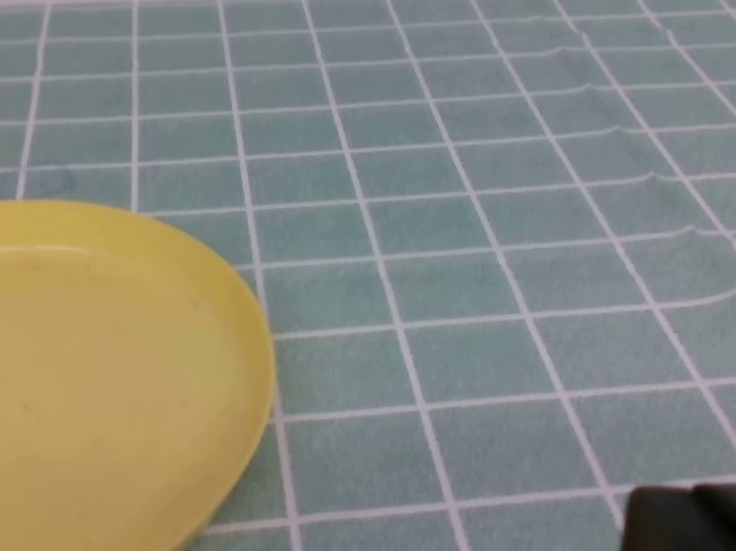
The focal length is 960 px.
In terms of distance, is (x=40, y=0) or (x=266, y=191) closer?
(x=266, y=191)

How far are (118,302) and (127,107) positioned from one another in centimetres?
12.2

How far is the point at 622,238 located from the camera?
37.0cm

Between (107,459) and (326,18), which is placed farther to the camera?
(326,18)

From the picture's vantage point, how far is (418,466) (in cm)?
28.4

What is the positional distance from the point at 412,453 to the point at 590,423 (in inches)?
2.26

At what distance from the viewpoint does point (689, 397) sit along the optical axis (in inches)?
12.34

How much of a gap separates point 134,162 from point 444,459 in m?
0.18

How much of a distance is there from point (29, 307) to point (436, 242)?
0.485ft

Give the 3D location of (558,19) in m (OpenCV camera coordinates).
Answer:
(0.095, -0.128, 0.493)

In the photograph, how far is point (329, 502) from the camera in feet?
0.90

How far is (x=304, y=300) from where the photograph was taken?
1.089 ft

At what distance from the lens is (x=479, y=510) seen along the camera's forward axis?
0.904 feet

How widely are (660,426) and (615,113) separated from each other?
17.6cm

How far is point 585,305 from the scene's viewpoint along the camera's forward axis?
34.1 cm

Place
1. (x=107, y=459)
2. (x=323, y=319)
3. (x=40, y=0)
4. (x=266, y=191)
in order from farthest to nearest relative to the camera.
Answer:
(x=40, y=0)
(x=266, y=191)
(x=323, y=319)
(x=107, y=459)

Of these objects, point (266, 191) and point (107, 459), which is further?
point (266, 191)

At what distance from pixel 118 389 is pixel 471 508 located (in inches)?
4.48

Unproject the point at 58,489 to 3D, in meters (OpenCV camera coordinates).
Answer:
(-0.088, 0.061, 0.269)

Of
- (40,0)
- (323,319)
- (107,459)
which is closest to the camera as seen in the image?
(107,459)

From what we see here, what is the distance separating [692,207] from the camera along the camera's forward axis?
0.39m

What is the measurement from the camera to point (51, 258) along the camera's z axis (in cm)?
33.8

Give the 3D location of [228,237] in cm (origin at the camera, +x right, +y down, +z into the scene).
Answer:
(-5.2, -1.4, 35.4)
